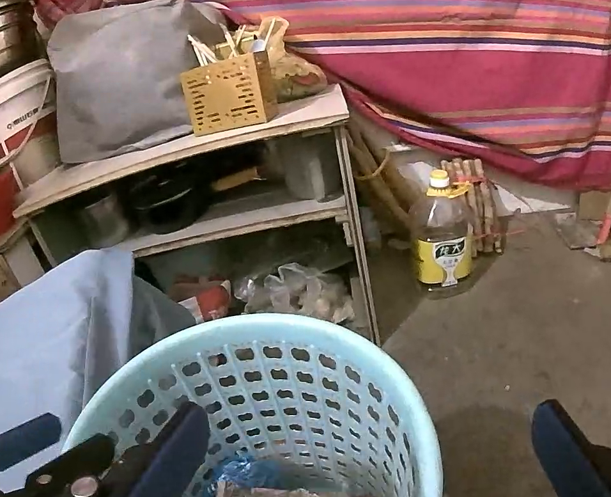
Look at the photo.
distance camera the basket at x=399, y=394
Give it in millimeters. 217
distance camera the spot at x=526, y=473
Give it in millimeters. 561
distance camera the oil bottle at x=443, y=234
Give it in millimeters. 943
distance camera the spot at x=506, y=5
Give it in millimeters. 804
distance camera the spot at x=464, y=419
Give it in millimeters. 701
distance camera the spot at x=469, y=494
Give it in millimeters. 564
